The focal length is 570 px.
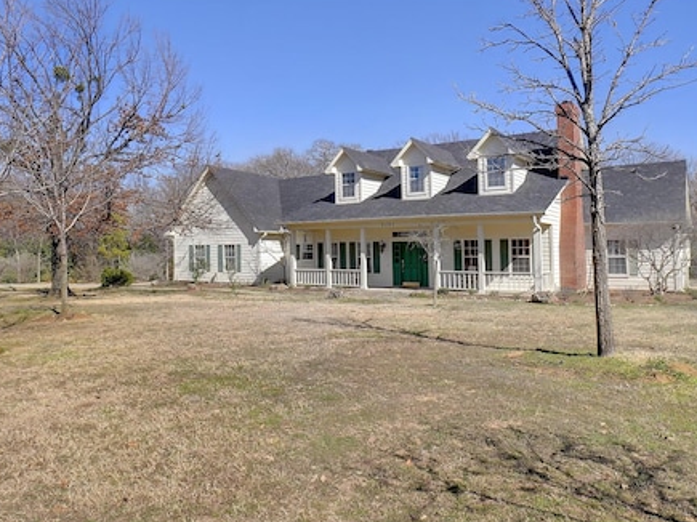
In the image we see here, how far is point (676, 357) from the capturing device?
8728 millimetres

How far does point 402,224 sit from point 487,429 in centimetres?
1928

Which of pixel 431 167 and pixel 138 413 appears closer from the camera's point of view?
pixel 138 413

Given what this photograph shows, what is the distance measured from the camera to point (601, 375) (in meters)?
7.75

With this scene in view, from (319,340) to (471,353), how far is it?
3074 millimetres

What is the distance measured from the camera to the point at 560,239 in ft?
77.1

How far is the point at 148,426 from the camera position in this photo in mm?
5790

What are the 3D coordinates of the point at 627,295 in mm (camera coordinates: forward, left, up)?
(21254, -10529, -1313)

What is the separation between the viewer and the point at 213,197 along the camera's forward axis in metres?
30.4

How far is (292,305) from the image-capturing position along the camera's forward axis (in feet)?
62.9

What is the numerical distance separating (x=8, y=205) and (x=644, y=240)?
2531 cm

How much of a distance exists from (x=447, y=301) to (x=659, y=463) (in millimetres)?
15572

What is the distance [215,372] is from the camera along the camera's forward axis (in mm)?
8288

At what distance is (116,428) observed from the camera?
577 cm

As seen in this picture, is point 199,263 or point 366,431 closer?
point 366,431

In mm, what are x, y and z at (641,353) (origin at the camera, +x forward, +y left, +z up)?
(8997, -4716, -1485)

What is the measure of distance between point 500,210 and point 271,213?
43.6 ft

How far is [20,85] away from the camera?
15.8 m

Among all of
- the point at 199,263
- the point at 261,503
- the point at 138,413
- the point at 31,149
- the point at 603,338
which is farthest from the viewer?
the point at 199,263

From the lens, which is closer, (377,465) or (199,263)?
(377,465)

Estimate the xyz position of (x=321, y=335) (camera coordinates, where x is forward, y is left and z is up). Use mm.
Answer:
(11807, 561, -1559)

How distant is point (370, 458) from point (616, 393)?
3.73 m

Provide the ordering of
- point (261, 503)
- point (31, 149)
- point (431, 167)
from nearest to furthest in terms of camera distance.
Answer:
point (261, 503), point (31, 149), point (431, 167)
